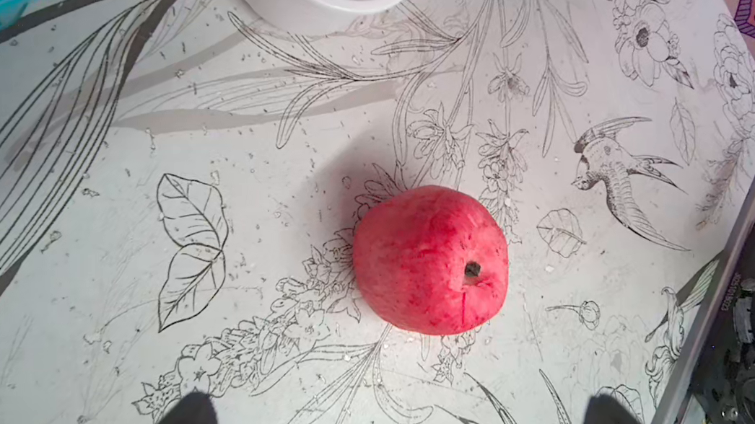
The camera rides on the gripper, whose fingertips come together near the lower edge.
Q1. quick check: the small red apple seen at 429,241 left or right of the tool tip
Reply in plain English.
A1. The side of the gripper that the small red apple seen at 429,241 is on is the right.

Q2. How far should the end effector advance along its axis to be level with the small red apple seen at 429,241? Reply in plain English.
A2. The remaining forward travel before the fingers are even with the small red apple seen at 429,241 is 0.115 m.

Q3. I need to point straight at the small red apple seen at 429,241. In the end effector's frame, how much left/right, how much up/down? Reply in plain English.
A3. To line the gripper up with the small red apple seen at 429,241 in its own frame, it should move 0.011 m to the right and 0.046 m down.

